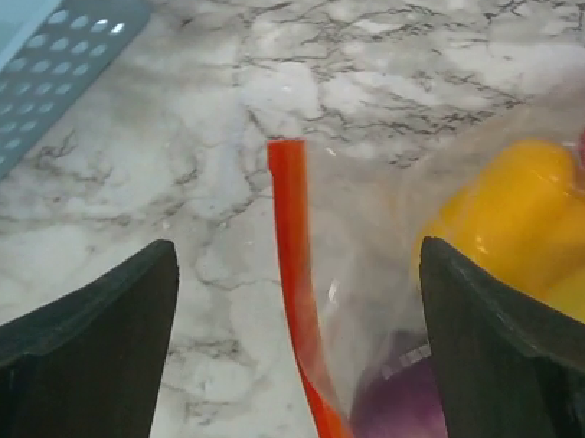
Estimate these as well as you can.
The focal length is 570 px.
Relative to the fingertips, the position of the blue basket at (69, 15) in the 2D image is higher.
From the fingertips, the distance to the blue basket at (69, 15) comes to 167mm.
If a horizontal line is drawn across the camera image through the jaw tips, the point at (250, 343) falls below it.
